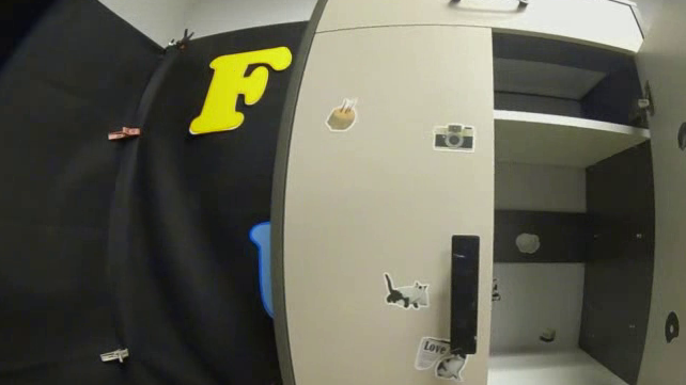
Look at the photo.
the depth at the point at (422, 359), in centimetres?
35.9 centimetres
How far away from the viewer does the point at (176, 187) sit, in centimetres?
94.6 centimetres
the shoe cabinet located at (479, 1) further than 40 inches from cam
No
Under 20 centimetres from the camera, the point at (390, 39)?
No
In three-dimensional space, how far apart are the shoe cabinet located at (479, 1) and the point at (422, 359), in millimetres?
602 millimetres
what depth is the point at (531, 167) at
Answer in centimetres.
65.9 centimetres
